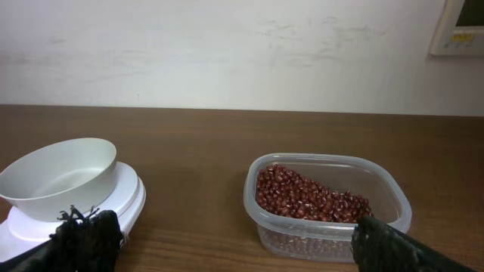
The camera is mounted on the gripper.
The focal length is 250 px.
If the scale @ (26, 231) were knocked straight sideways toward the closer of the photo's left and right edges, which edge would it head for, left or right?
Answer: left
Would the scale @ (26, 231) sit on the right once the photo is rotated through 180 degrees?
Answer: yes
